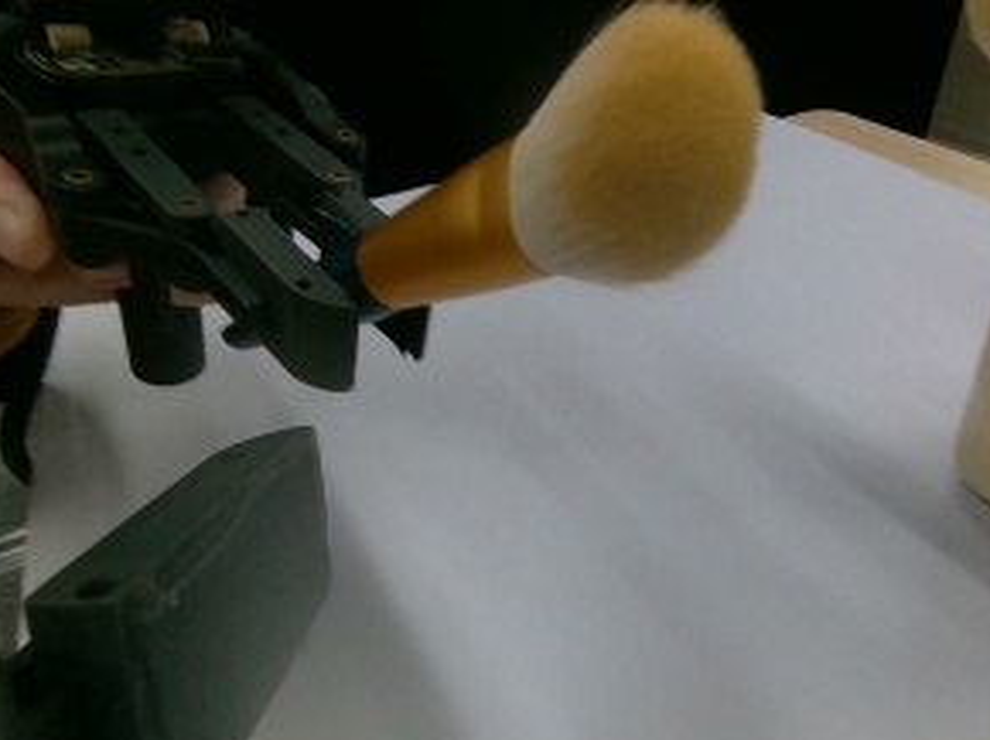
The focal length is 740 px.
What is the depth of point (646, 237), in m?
0.090
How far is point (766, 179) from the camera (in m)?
0.477
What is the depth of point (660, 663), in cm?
21.5
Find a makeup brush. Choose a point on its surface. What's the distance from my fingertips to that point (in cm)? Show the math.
Where the fingertips would meet: at (654, 451), depth ≈ 11.2 cm
Makeup brush: at (599, 199), depth ≈ 8.8 cm
Ahead = object depth - fingertip depth = 8.8 - 11.2 = -2.4 cm
Right of the fingertips ≈ -0.8 cm
Down from the fingertips ≈ -3.1 cm
Straight-line distance = √(ahead² + right² + down²) = √((-2.4)² + (-0.8)² + (-3.1)²) = 4.0 cm
